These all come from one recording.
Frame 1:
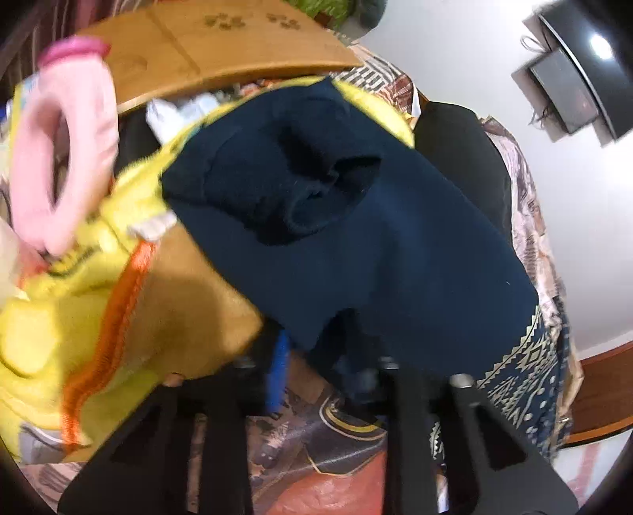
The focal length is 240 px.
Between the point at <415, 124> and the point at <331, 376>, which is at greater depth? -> From the camera's viewpoint, the farther of the point at <415, 124> and the point at <331, 376> is the point at <415, 124>.
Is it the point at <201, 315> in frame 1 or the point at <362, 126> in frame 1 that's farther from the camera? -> Of the two, the point at <201, 315> in frame 1 and the point at <362, 126> in frame 1, the farther is the point at <362, 126> in frame 1.
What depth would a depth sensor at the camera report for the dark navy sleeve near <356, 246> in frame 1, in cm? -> Seen from the camera, the dark navy sleeve near <356, 246> in frame 1 lies at a depth of 10.9 cm.
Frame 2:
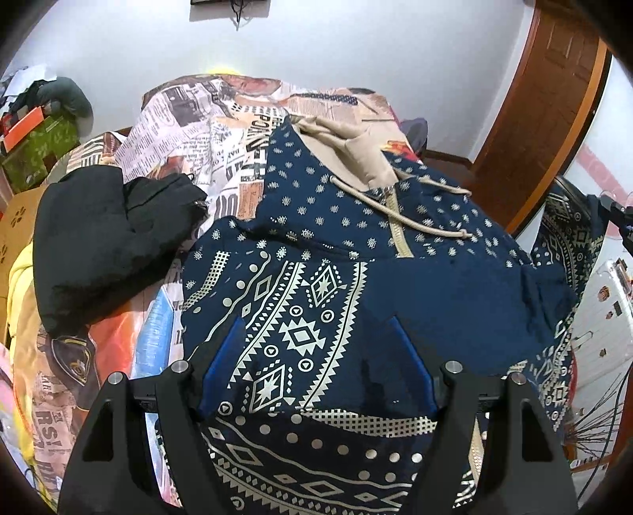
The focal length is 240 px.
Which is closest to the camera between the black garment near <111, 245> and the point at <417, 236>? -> The nearer to the camera, of the black garment near <111, 245> and the point at <417, 236>, is the black garment near <111, 245>.
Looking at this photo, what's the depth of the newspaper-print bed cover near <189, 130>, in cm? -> From the lens, the newspaper-print bed cover near <189, 130> is about 39.8 cm away.
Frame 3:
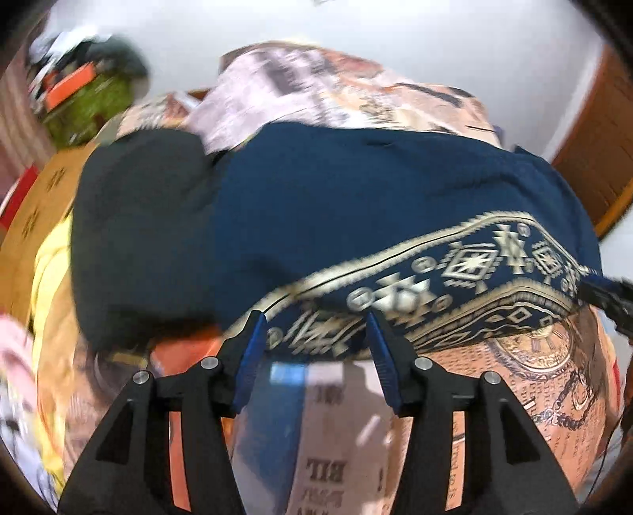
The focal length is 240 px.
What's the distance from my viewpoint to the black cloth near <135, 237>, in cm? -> Relative to the camera, the black cloth near <135, 237> sits at a depth of 14.1 cm.
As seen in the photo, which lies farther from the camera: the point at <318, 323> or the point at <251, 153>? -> In terms of distance to the camera, between the point at <318, 323> and the point at <251, 153> the larger belongs to the point at <251, 153>.
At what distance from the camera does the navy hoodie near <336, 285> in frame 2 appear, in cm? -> The navy hoodie near <336, 285> in frame 2 lies at roughly 22.6 cm from the camera.
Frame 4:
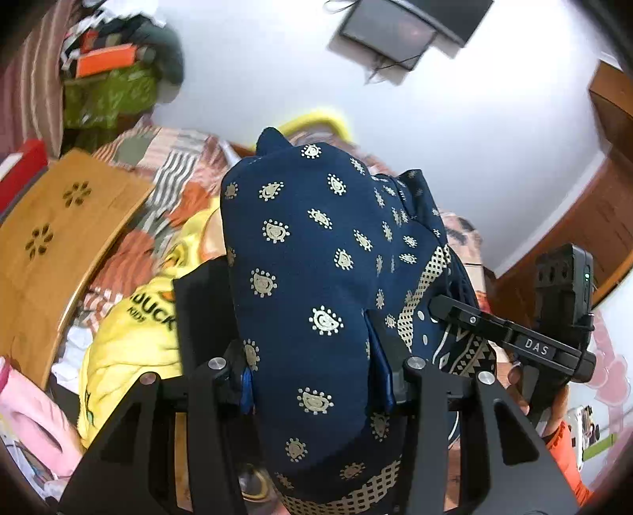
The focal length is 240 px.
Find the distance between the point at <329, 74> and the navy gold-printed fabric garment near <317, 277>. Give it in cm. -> The estimated distance from the navy gold-printed fabric garment near <317, 277> to the point at <329, 74> is 124.2 cm.
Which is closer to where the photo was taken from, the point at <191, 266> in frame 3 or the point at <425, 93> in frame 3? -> Of the point at <191, 266> in frame 3 and the point at <425, 93> in frame 3, nearest the camera position is the point at <191, 266> in frame 3.
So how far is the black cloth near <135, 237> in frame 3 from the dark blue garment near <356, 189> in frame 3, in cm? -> The vector from the black cloth near <135, 237> in frame 3 to the dark blue garment near <356, 189> in frame 3 has a length of 16.2 cm.
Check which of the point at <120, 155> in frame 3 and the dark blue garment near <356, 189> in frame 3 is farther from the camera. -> Given the point at <120, 155> in frame 3 and the dark blue garment near <356, 189> in frame 3, the farther one from the lens is the point at <120, 155> in frame 3.
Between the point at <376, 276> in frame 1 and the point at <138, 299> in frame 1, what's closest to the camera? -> In the comparison between the point at <376, 276> in frame 1 and the point at <138, 299> in frame 1, the closer to the camera is the point at <138, 299> in frame 1.
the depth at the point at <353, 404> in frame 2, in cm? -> From where the picture was taken, the point at <353, 404> in frame 2 is about 15.0 cm away.
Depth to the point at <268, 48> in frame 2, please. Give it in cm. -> The scene depth at the point at <268, 48> in frame 2 is 92.0 cm.
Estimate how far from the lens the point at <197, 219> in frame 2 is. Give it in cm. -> The point at <197, 219> in frame 2 lies at roughly 25.5 cm from the camera.
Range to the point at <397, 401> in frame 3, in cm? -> The range from the camera to the point at <397, 401> in frame 3 is 6.4 cm.
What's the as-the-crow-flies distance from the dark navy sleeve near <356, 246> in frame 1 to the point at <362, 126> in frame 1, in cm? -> A straight line from the dark navy sleeve near <356, 246> in frame 1 to the point at <362, 126> in frame 1 would be 6.8 cm long.
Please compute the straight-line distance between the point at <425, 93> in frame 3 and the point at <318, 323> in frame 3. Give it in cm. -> The distance of the point at <425, 93> in frame 3 from the point at <318, 323> in frame 3 is about 59.4 cm.
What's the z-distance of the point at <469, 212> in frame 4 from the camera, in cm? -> Measured from the camera, the point at <469, 212> in frame 4 is 153.8 cm away.
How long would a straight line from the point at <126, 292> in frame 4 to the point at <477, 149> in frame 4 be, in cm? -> A straight line from the point at <126, 292> in frame 4 to the point at <477, 149> in frame 4 would be 173.1 cm long.
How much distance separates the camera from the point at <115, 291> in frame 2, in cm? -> Seen from the camera, the point at <115, 291> in frame 2 lies at a depth of 20.0 cm.
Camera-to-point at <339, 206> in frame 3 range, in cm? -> The point at <339, 206> in frame 3 sits 14.5 cm from the camera.
